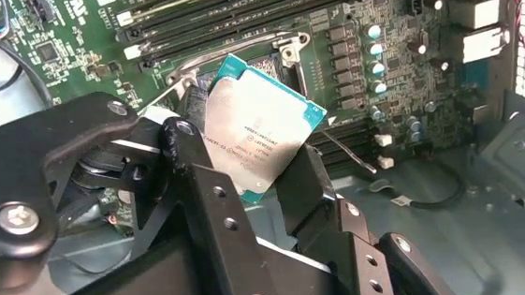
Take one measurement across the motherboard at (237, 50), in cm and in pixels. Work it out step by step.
True span ~ 31.6 cm
Opposite edges: (17, 50), (501, 50)
Apparent span = 501 - 17 = 484 px
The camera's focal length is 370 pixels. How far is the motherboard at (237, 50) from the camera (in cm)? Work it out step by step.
Distance from the camera = focal length * true span / apparent span = 370 * 31.6 / 484 = 24.2 cm
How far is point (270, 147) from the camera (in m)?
0.148
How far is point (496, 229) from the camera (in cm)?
22.3
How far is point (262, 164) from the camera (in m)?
0.151
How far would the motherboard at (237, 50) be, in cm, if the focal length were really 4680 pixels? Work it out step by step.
Distance from the camera = focal length * true span / apparent span = 4680 * 31.6 / 484 = 305.6 cm
